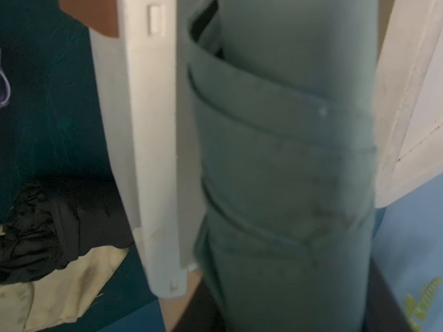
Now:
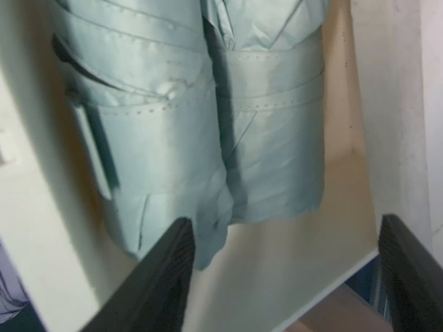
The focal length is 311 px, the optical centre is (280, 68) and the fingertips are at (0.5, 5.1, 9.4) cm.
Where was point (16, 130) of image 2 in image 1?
[170, 7]
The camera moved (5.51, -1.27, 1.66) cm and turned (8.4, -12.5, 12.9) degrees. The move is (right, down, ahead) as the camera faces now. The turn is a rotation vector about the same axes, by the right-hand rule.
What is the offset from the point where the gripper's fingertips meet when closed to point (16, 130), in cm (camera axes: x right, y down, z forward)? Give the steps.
Same point in image 1: (170, 7)
Lens distortion: small
With the camera's turn undone = (170, 7) rotated by (-8.4, 12.5, -12.9) degrees = (237, 72)
Disparity in x = 237 − 16 = 221 px
Pixels from centre = 237 − 280 = -43 px
Depth = (focal length × move right − pixels from centre × move ahead) ÷ disparity = (311 × 5.51 − (-43) × 1.66) ÷ 221 = (1713.61 − (-71.38)) ÷ 221 = 1784.99 ÷ 221 = 8.1 cm
Right of the camera = (x − centre x) × depth ÷ focal length = (16 − 280) × 8.1 ÷ 311 = -6.9 cm
Down from the camera = (y − centre y) × depth ÷ focal length = (130 − 68) × 8.1 ÷ 311 = 1.6 cm
Offset = (right, down, depth) − fingertips = (-6.9, 1.6, 8.1) − (0.5, 5.1, 9.4) = (-7.4, -3.5, -1.3) cm
Between the fingers? no
